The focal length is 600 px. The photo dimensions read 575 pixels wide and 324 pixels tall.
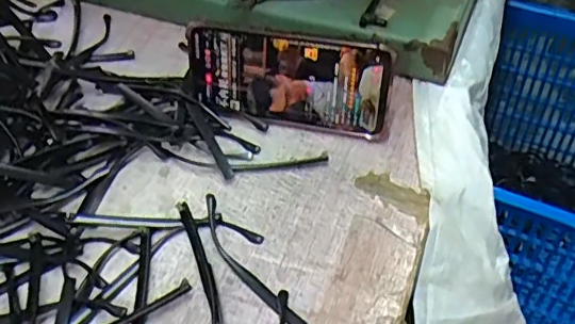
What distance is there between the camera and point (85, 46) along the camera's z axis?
0.587 meters

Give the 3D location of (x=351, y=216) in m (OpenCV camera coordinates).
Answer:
(0.047, 0.040, 0.438)

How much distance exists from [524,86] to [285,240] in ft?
3.640

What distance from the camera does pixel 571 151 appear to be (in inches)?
53.42

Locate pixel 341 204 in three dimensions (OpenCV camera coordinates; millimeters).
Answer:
(40, 31, 446)

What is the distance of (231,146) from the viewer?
0.484 metres

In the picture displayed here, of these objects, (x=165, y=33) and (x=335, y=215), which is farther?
(x=165, y=33)

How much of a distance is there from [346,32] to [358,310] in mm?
252

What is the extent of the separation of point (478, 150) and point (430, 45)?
9.7cm

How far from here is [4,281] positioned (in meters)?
0.410

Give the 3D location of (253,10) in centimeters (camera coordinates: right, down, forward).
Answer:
(-3.1, -14.0, 55.4)

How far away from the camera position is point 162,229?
1.429 ft

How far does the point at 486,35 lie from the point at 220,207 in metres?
0.302

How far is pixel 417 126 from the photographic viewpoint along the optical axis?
48.8 cm

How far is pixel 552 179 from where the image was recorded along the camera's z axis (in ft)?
4.425

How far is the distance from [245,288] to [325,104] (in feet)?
0.526

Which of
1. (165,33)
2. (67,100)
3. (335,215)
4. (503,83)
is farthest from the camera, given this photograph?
(503,83)

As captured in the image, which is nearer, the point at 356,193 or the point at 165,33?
the point at 356,193

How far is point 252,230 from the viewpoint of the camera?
0.435 meters

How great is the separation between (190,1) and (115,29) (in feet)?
0.297

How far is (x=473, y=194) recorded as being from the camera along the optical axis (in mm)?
459

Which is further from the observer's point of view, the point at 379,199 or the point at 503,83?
the point at 503,83

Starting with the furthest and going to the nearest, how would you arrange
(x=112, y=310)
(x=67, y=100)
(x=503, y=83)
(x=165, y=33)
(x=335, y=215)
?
(x=503, y=83)
(x=165, y=33)
(x=67, y=100)
(x=335, y=215)
(x=112, y=310)
